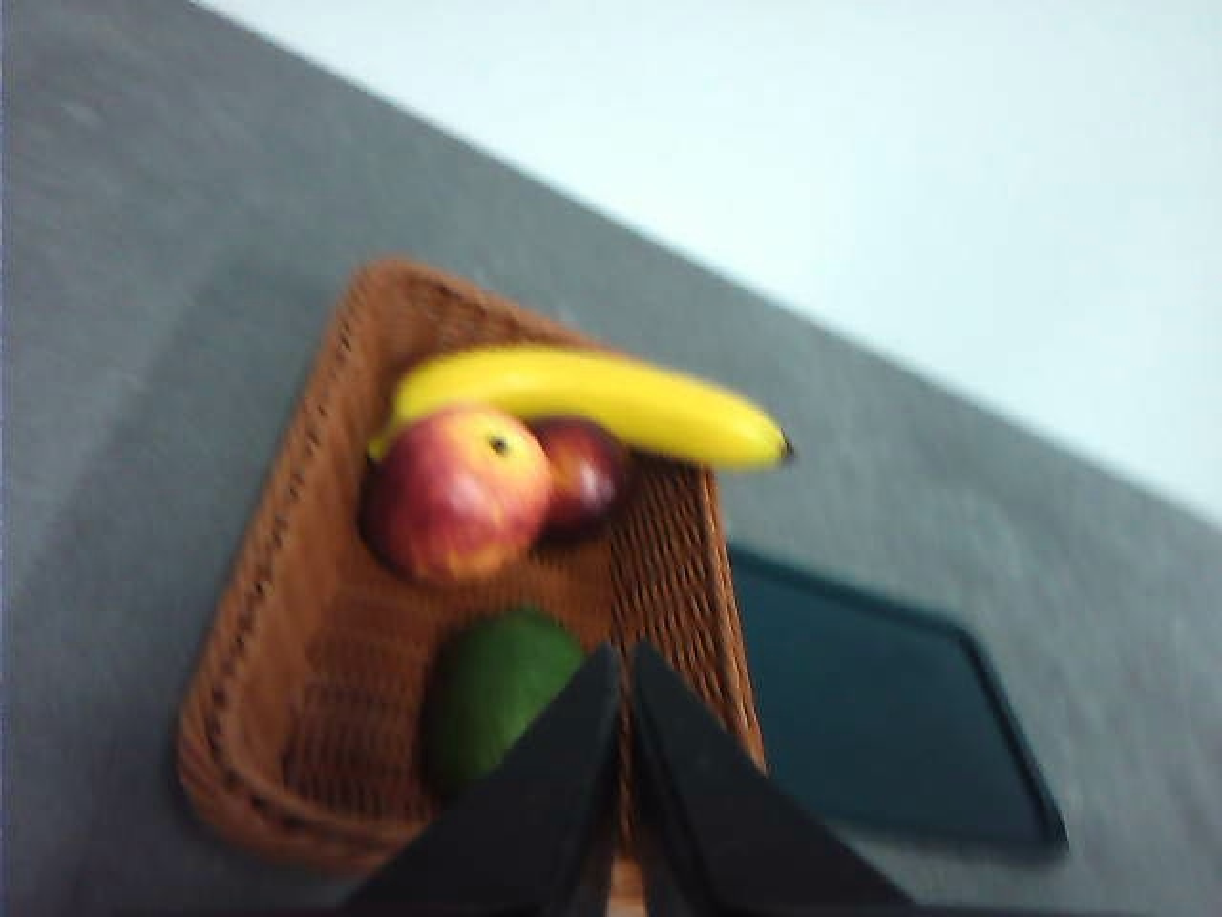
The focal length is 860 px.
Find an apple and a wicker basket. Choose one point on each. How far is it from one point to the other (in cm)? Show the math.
Apple: pixel (461, 488), depth: about 32.6 cm
Wicker basket: pixel (298, 765), depth: about 29.3 cm
Gap in the image plane: about 10.4 cm
Depth gap = 32.6 - 29.3 = 3.3 cm
Total distance = sqrt(gap in the image plane^2 + depth gap^2) = sqrt(10.4^2 + 3.3^2) = 10.9 cm
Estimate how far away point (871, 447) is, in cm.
71.3
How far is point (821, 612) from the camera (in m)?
0.519
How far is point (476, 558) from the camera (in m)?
0.343
